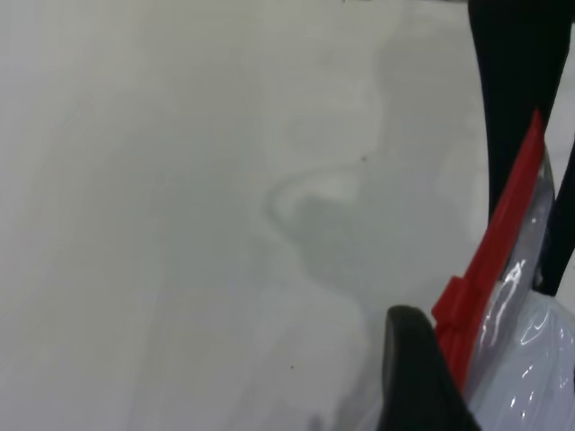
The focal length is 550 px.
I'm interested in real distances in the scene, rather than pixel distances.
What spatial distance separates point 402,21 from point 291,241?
0.194 meters

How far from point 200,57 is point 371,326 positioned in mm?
224

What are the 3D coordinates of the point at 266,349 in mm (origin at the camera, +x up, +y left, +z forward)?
(-69, 15, 295)

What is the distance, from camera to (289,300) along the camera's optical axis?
1.008 ft

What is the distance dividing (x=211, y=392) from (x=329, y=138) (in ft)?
0.565

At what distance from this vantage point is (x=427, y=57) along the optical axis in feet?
1.272

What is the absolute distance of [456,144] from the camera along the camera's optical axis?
1.152ft

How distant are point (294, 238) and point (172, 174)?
0.089m

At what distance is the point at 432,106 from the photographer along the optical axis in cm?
36.7

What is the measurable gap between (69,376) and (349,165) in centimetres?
20.0

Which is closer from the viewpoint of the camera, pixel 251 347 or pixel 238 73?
pixel 251 347

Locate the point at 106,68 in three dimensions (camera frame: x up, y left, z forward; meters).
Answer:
(0.108, 0.131, 0.388)

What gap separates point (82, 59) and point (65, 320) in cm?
19.1

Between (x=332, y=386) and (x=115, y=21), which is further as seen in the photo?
(x=115, y=21)

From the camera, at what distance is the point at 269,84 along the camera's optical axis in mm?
379

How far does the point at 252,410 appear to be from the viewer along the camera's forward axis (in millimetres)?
281

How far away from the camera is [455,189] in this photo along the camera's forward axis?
33.4cm

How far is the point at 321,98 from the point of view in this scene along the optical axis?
1.223 feet

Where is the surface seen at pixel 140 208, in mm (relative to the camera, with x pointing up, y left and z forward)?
(8, 93, 336)

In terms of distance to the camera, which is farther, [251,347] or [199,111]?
[199,111]

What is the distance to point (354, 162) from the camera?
348mm
